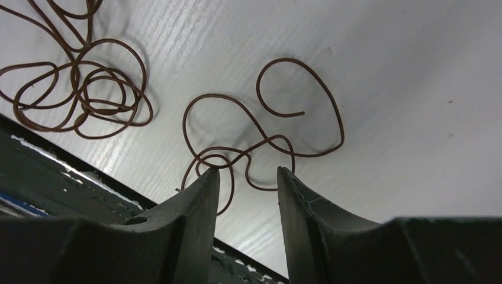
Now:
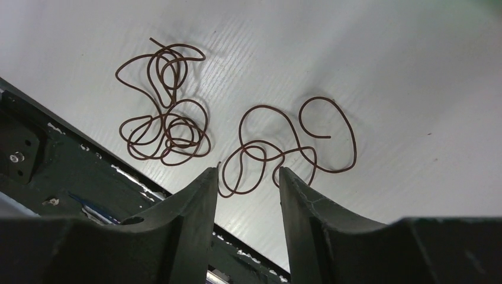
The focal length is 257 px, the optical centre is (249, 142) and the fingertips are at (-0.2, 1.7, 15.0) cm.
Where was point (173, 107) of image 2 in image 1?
[87, 51]
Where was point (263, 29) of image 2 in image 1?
out of view
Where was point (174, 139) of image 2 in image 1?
[94, 101]
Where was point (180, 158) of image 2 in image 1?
[110, 127]
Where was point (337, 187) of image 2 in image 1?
[321, 172]
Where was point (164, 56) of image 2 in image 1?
out of view
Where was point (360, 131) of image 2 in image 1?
[345, 100]
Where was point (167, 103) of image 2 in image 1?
[76, 42]
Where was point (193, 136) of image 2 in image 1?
[124, 98]
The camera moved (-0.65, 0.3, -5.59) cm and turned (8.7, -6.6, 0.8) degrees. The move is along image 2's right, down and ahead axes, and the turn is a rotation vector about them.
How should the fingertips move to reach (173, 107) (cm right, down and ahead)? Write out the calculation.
In image 1: (87, 51)
Lens distortion: small
With the camera's turn undone = (87, 51) rotated by (-8.7, 6.6, -0.8) degrees = (130, 99)
Shift in x = 130 - 173 = -43 px
Pixels from centre = 130 - 249 = -119 px
Depth = (focal length * move right - pixels from centre * move ahead) / shift = (257 * (-0.65) - (-119) * (-5.59)) / (-43) = (-167.05 - 665.21) / (-43) = -832.26 / (-43) = 19.4 cm
Right of the camera = (x - centre x) * depth / focal length = (173 - 249) * 19.4 / 257 = -5.7 cm
Down from the camera = (y - centre y) * depth / focal length = (107 - 142) * 19.4 / 257 = -2.6 cm
Offset = (right, down, depth) - fingertips = (-5.7, -2.6, 19.4) - (-0.2, 1.7, 15.0) = (-5.5, -4.3, 4.4) cm
Between the fingers? no
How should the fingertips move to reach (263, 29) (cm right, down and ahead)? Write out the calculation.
In image 1: out of view, so can't triangulate
Depth ~ 17.2 cm
Right of the camera = (x - centre x) * depth / focal length = (263 - 249) * 17.2 / 257 = 0.9 cm
Down from the camera = (y - centre y) * depth / focal length = (29 - 142) * 17.2 / 257 = -7.6 cm
Offset = (right, down, depth) - fingertips = (0.9, -7.6, 17.2) - (-0.2, 1.7, 15.0) = (1.1, -9.3, 2.2) cm
Between the fingers? no
